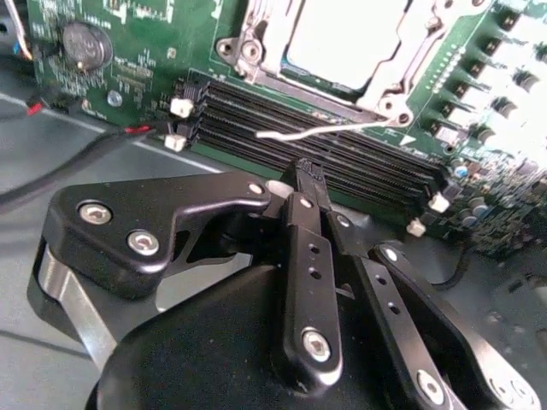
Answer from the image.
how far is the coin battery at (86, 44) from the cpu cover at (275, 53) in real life 92 millimetres
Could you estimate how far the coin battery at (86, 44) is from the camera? 162 millimetres
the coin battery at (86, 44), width 24 millimetres
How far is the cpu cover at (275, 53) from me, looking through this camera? 153 millimetres
